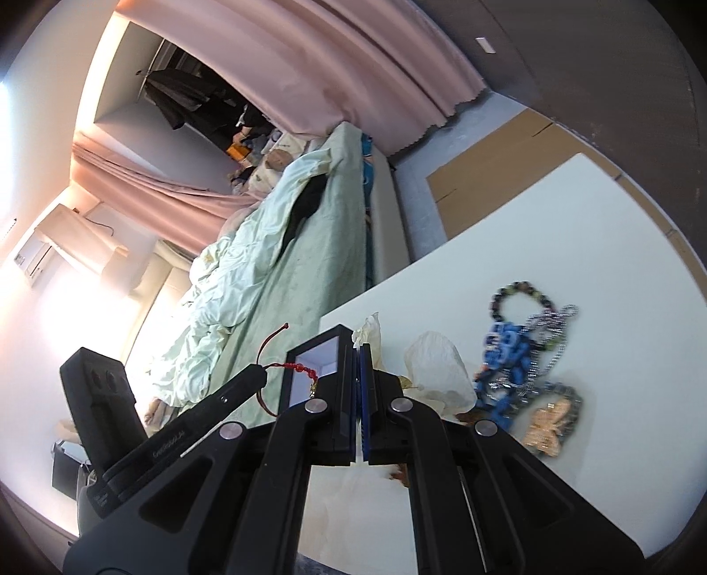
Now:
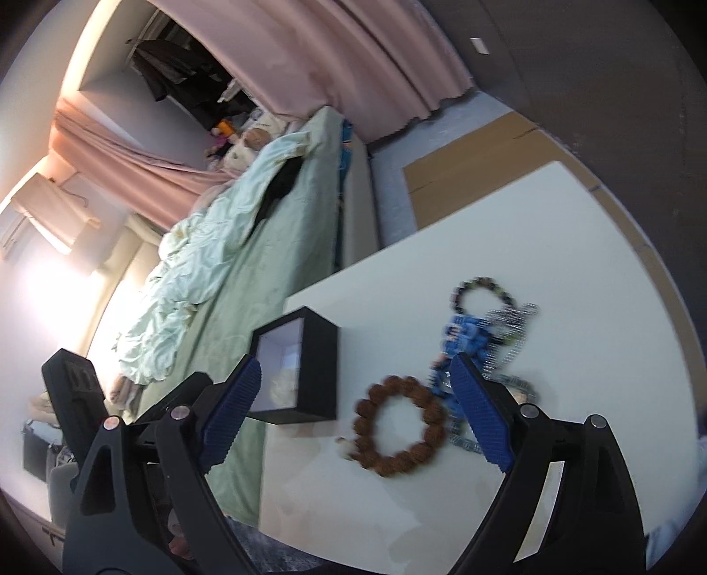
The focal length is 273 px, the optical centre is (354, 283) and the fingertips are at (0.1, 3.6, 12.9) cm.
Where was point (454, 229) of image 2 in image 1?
[486, 235]
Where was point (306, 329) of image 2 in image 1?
[342, 347]
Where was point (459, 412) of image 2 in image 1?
[503, 424]
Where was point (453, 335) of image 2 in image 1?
[493, 344]
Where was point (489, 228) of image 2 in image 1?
[520, 231]
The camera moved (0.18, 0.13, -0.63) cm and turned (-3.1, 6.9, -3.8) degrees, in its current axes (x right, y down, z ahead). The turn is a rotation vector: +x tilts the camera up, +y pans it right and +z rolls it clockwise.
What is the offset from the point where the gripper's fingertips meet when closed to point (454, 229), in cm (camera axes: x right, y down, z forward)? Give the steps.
In image 1: (486, 235)
Lens distortion: small
With the camera's turn undone = (486, 235) rotated by (3.1, -6.9, 3.8) degrees = (452, 230)
Parallax in x = 452 - 454 = -2 px, too small to triangulate
Depth by eye ≈ 29.3 cm
Right of the camera ≈ 11.5 cm
Down from the camera ≈ -6.2 cm
Offset = (right, down, depth) - fingertips = (11.5, -6.2, 29.3) - (0.1, 3.6, 12.9) = (11.4, -9.8, 16.4) cm
Would the fingertips close on that exact spot? no
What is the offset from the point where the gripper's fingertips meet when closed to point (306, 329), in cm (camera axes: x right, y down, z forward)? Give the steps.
In image 1: (342, 347)
Lens distortion: small
With the camera's turn undone = (342, 347) rotated by (3.1, -6.9, 3.8) degrees = (305, 330)
Parallax in x = 305 - 306 = -1 px, too small to triangulate
Depth by eye ≈ 28.4 cm
Right of the camera ≈ -5.1 cm
Down from the camera ≈ 4.9 cm
Offset = (right, down, depth) - fingertips = (-5.1, 4.9, 28.4) - (0.1, 3.6, 12.9) = (-5.2, 1.3, 15.5) cm
Would the fingertips close on that exact spot? no
